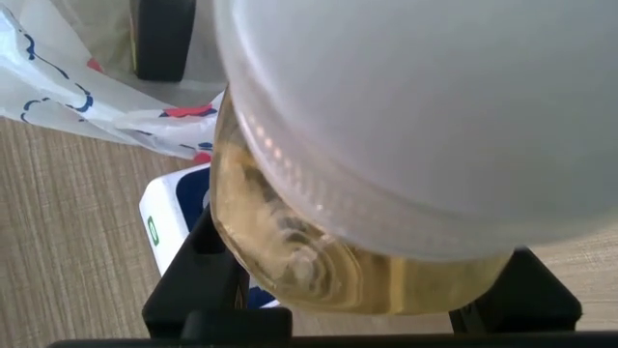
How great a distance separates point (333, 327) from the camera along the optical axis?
248 millimetres

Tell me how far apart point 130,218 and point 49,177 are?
54 mm

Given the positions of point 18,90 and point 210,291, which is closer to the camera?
point 210,291

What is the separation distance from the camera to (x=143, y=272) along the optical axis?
0.665 feet

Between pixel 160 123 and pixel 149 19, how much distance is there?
8.2cm

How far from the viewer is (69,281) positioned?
183 mm

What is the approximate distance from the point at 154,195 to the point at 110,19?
0.166m

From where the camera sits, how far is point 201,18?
0.288m

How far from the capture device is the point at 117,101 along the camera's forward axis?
0.152 m

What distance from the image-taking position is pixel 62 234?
19.0 cm

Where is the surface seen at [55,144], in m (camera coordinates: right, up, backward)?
(-0.167, 0.018, -0.205)

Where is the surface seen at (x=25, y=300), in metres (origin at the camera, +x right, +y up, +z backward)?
(-0.157, -0.071, -0.172)

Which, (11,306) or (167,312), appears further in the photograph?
(11,306)

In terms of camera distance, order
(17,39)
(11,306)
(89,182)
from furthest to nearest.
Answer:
1. (89,182)
2. (11,306)
3. (17,39)

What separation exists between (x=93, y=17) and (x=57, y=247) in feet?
0.573

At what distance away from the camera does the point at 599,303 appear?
1.032 feet

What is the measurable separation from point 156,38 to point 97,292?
0.166m

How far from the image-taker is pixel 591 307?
31.9 centimetres

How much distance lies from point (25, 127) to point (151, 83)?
0.279 ft

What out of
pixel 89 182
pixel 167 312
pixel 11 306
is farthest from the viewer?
pixel 89 182

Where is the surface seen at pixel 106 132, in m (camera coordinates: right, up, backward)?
(-0.138, 0.027, -0.213)

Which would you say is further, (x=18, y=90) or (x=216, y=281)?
(x=18, y=90)

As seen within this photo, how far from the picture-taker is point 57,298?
0.178 metres
